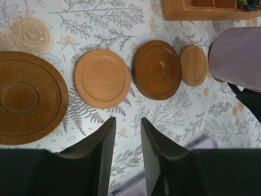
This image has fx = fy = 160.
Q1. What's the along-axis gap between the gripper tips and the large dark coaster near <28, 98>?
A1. roughly 4.4 centimetres

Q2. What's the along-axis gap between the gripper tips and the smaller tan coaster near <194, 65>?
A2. roughly 19.6 centimetres

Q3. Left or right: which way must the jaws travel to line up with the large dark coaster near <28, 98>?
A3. left

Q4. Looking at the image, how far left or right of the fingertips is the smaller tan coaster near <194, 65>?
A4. right 14.0 centimetres

